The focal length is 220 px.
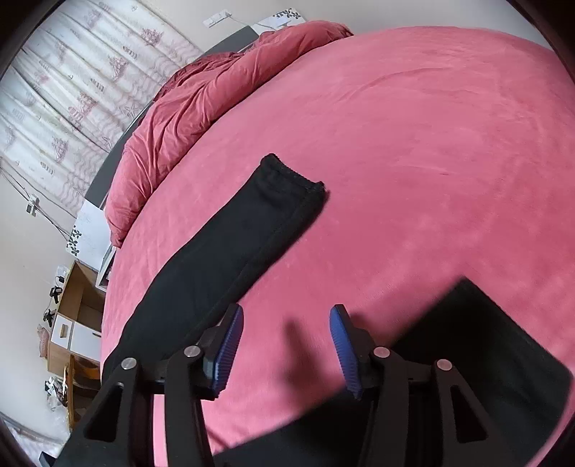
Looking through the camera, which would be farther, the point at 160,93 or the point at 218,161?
the point at 160,93

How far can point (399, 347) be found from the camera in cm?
11.0

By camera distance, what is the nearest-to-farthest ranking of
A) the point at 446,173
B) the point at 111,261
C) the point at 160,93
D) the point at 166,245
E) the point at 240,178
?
the point at 446,173
the point at 240,178
the point at 166,245
the point at 160,93
the point at 111,261

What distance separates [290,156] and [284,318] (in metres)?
0.20

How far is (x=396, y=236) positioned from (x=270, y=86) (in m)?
0.76

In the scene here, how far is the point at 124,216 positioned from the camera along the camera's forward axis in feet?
2.66

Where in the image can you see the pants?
[485,345]

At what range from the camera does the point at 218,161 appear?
439 mm

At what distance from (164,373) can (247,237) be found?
15.8cm

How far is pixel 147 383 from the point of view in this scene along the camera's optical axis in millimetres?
61

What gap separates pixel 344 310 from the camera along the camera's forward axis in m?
0.11

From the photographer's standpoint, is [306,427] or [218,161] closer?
[306,427]

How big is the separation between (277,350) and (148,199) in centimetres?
96.7

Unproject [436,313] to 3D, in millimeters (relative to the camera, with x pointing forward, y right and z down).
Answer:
(106, 90, 37)

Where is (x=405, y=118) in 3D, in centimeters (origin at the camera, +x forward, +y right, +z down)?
(18.7, 13.4, -14.8)

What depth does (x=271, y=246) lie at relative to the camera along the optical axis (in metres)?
0.19

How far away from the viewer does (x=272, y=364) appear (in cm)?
15.3

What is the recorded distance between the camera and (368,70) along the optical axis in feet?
0.95
